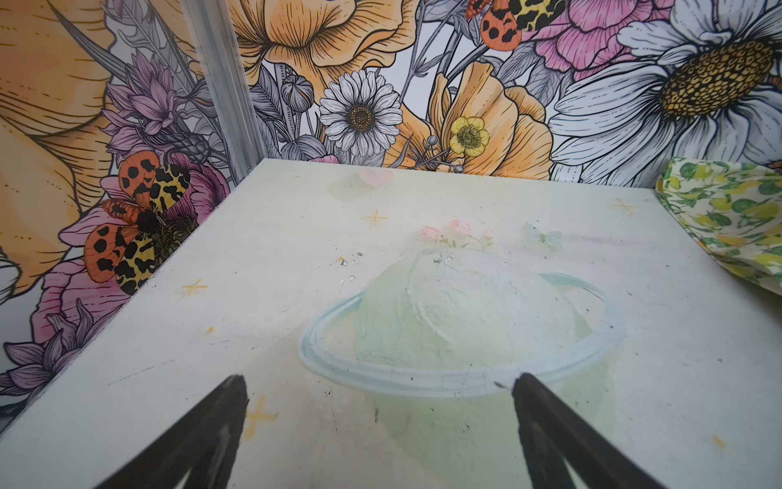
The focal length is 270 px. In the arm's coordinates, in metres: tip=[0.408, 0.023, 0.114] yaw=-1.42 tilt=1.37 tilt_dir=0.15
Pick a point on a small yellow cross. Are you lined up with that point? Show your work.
Small yellow cross: pixel (256, 416)
Spot straight below the gripper: (376, 480)
Error right in the image ~ -0.079 m
Error up in the image ~ 0.031 m
Image right, in the arm's axes = (cos(yaw), sin(yaw)) = (cos(-1.42), sin(-1.42)) = (0.150, -0.989)
Image up, in the arm's axes = (-sin(yaw), cos(yaw)) = (0.989, 0.150)
Move = error right * image right + error up * image up = -0.079 * (0.150, -0.989) + 0.031 * (0.989, 0.150) = (0.019, 0.083) m
New position = tip + move = (0.408, 0.023) + (0.019, 0.083) = (0.427, 0.106) m
Distance to move = sqrt(0.019**2 + 0.083**2) = 0.085 m
Lined up (within 0.02 m)? 0.085 >= 0.02, so no
